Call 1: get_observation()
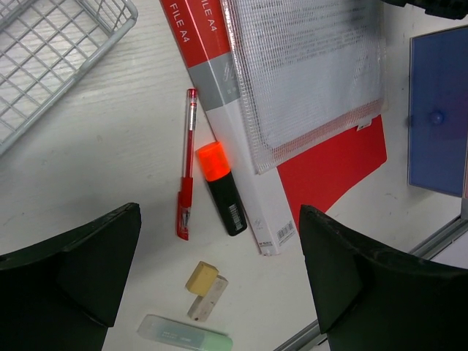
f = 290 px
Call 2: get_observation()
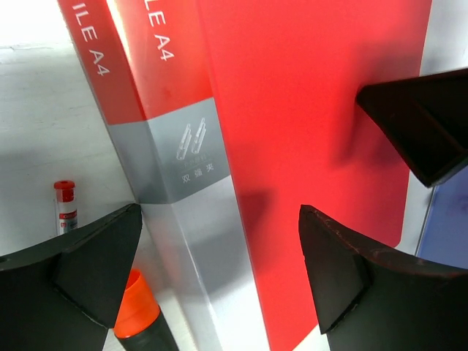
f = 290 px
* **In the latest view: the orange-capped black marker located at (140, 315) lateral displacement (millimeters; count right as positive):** -43
